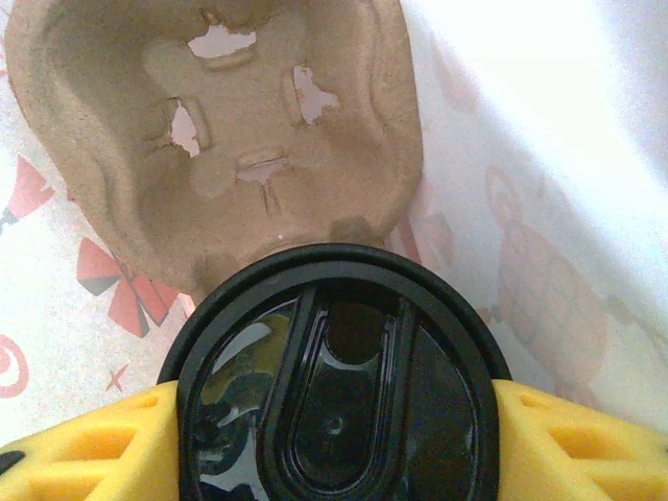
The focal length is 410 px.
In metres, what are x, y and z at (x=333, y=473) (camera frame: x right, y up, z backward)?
(0.000, -0.045, -0.084)

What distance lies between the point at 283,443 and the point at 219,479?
0.56 inches

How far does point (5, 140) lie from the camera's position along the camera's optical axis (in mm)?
113

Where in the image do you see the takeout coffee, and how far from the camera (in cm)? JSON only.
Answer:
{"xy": [334, 386], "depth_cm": 8.6}

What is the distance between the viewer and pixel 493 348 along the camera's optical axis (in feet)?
0.30

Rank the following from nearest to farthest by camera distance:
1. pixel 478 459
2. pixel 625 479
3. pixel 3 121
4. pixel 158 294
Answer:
pixel 625 479 → pixel 478 459 → pixel 3 121 → pixel 158 294

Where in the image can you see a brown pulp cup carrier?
(230,136)

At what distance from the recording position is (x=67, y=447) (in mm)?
68

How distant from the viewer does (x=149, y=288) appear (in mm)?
167

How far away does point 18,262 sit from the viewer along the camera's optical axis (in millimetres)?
110

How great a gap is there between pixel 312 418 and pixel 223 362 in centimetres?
2.2

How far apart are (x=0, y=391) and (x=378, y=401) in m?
0.09

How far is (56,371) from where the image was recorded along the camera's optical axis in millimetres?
115

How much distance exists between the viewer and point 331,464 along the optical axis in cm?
8.4

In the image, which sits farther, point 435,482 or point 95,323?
point 95,323

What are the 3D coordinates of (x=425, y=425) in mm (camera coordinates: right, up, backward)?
(18, -35, -83)

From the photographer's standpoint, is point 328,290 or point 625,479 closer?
point 625,479

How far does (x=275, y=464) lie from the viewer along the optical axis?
0.261ft
